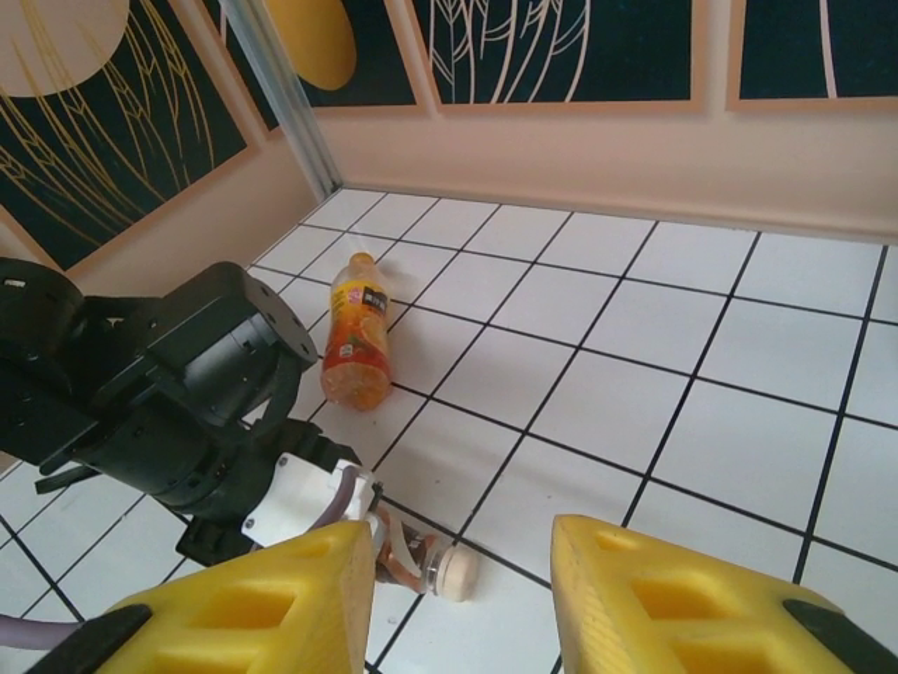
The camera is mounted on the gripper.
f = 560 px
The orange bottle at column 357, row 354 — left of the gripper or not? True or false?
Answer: true
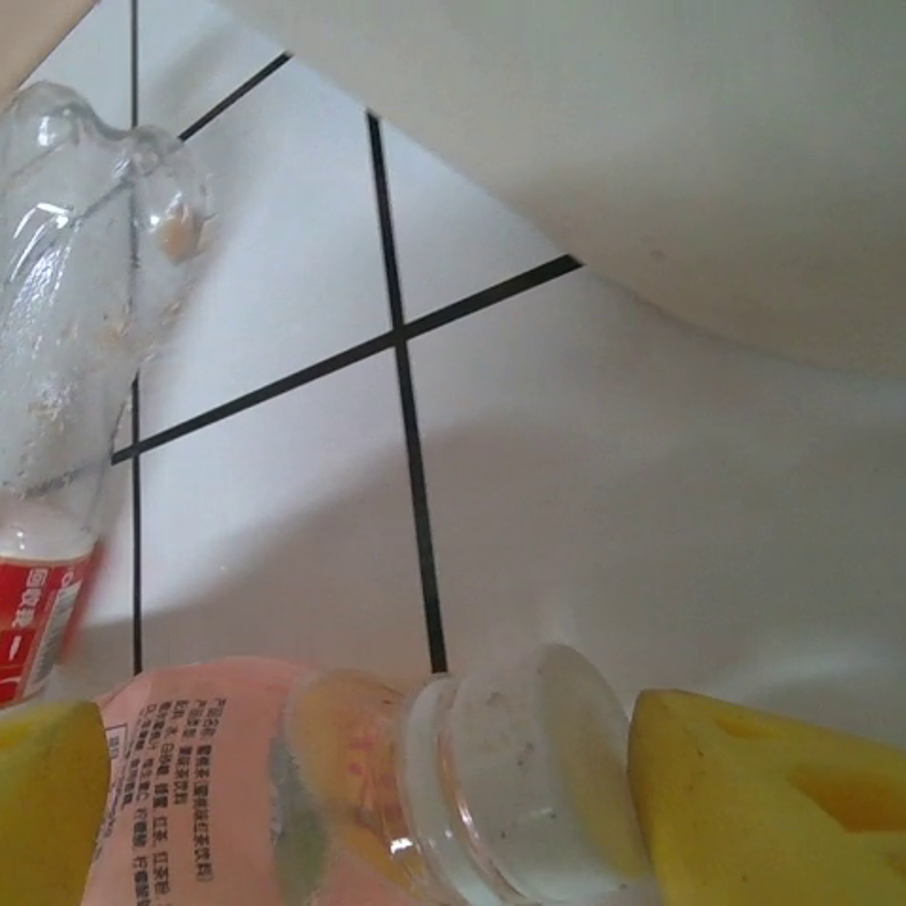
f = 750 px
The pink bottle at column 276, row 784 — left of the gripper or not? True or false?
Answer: true
